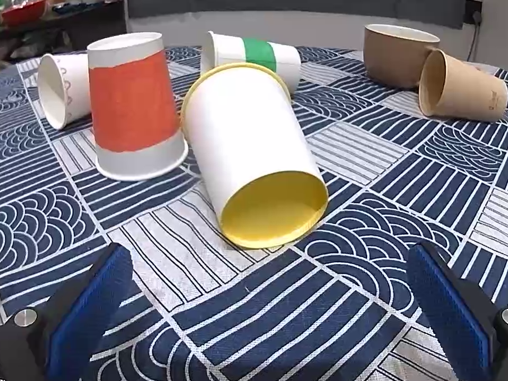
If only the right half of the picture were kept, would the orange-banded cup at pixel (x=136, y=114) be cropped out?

Yes.

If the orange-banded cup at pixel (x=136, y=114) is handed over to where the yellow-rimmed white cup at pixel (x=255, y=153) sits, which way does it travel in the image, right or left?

Right.

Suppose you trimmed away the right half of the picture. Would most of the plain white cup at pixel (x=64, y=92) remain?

Yes.

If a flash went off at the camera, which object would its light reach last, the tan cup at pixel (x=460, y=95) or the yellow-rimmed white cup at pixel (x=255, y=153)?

The tan cup.

